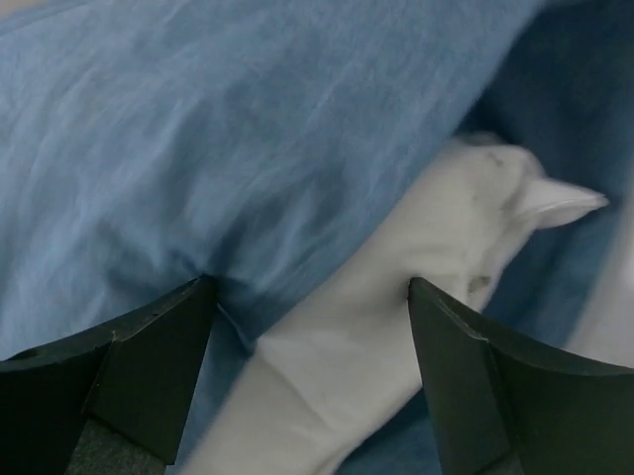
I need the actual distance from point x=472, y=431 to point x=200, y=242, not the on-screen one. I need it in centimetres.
~10.3 centimetres
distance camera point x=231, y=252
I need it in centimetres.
Maybe 14.0 centimetres.
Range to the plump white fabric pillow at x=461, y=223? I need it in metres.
Looks like 0.148 metres.
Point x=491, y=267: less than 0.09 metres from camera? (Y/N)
N
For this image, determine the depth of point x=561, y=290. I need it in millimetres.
Roughly 172 millimetres from the viewpoint.
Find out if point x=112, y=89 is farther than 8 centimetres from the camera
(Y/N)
Y
